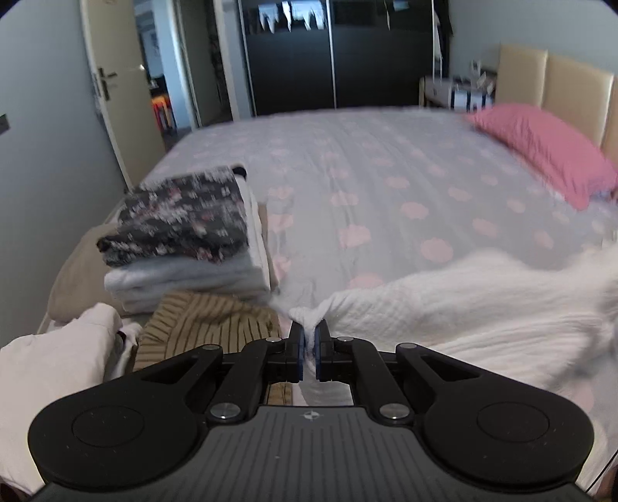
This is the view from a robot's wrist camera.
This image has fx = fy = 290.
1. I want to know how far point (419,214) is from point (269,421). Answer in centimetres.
Approximately 65.2 cm.
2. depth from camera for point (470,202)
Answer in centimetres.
Approximately 66.8 cm.
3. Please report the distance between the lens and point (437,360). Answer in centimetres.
Approximately 8.3 cm.
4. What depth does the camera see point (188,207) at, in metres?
Approximately 0.435 m.
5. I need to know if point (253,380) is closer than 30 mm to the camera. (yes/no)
No.
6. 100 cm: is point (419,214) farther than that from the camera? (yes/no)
No.
